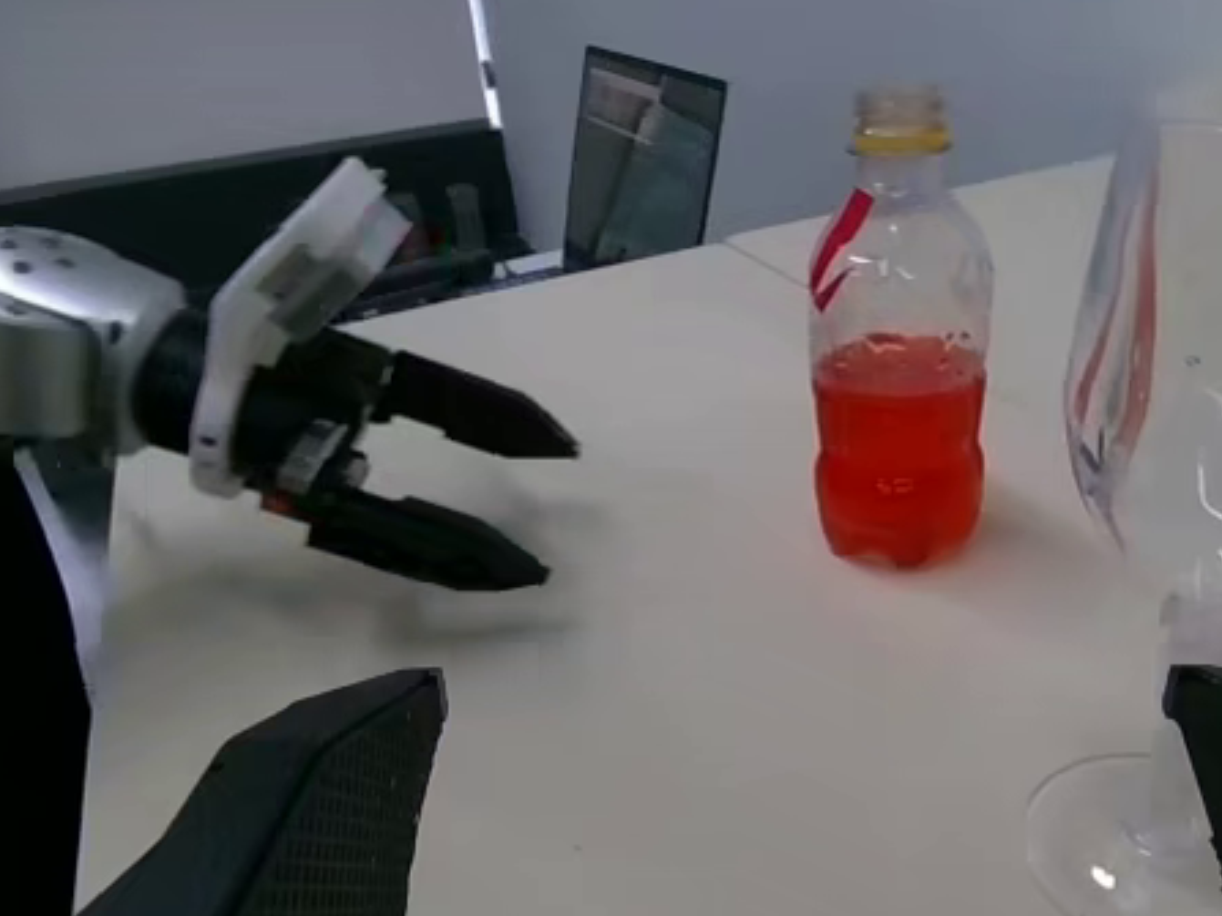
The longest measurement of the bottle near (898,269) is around fifteen centimetres.
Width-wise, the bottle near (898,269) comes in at six centimetres.
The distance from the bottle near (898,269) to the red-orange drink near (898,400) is four centimetres.
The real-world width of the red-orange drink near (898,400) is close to five centimetres.
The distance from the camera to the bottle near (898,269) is thirty-three centimetres.
